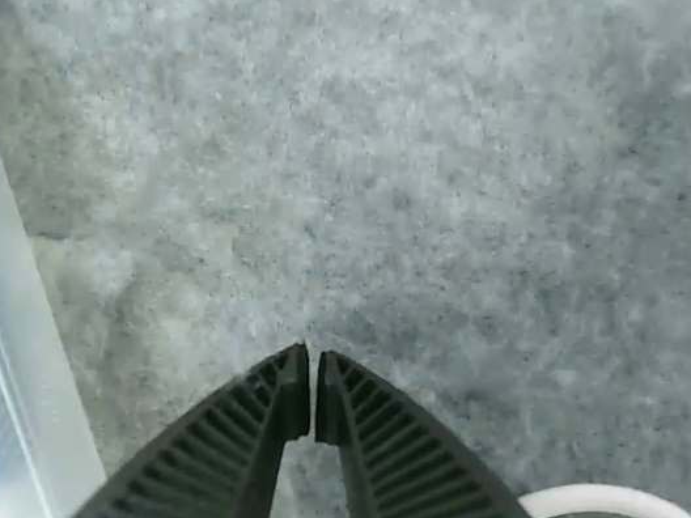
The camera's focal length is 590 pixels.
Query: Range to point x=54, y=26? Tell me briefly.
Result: Approximately 160 millimetres.
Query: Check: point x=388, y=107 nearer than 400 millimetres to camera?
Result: Yes
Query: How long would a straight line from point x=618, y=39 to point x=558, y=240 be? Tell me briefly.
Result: Roughly 57 millimetres.
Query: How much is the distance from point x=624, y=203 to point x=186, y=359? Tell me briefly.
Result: 117 millimetres
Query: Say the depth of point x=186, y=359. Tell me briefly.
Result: Roughly 145 millimetres.
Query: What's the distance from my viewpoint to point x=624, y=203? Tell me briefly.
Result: It's 149 millimetres away.
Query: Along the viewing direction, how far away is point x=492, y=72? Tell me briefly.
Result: 156 millimetres or so.
